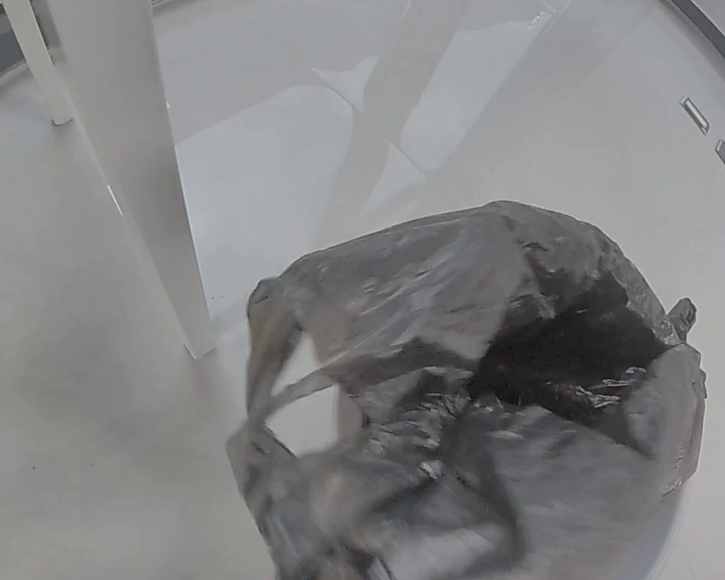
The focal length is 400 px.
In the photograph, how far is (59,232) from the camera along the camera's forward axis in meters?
0.364

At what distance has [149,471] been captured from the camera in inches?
11.41

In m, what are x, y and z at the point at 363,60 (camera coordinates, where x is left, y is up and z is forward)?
(-0.010, 0.347, 0.583)

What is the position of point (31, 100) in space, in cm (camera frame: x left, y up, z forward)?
(44.1, 29.7, 43.3)

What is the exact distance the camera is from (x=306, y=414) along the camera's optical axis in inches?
16.11

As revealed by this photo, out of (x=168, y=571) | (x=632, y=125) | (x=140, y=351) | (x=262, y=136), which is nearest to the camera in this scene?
(x=168, y=571)

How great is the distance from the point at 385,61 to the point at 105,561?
0.726 metres

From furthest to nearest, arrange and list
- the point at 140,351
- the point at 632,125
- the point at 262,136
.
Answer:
the point at 632,125 → the point at 262,136 → the point at 140,351

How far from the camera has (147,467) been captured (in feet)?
0.954

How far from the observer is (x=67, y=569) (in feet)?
0.749

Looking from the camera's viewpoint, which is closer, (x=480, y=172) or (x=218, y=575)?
(x=218, y=575)

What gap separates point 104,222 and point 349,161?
28.9 centimetres

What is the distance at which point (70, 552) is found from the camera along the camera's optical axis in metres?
0.236

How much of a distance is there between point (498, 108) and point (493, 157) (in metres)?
0.120

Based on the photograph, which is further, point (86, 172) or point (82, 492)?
point (86, 172)

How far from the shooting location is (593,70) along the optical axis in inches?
31.85

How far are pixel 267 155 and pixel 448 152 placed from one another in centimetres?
23.7

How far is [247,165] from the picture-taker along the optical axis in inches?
17.75

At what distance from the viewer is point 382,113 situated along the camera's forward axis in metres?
0.540

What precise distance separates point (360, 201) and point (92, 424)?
0.368 metres

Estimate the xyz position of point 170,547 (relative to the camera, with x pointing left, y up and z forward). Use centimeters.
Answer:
(16.4, -21.7, 26.8)

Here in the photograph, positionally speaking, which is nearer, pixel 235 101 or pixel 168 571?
pixel 168 571

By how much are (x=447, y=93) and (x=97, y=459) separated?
0.653 metres
